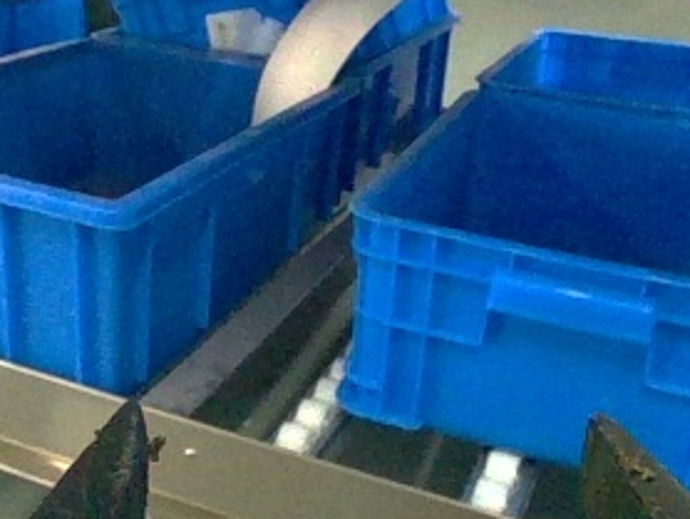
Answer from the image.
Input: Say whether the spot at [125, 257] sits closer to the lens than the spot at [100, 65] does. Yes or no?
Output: yes
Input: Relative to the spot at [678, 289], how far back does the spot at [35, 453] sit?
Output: 144 millimeters
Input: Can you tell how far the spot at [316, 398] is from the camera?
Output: 773 millimeters
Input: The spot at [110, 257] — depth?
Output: 669 millimeters
